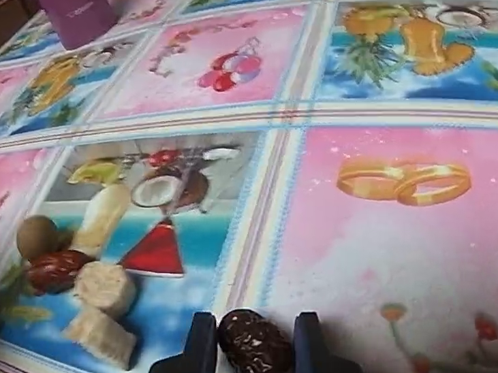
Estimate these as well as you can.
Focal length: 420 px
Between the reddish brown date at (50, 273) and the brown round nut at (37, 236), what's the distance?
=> 20mm
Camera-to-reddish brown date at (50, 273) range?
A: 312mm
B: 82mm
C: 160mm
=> C
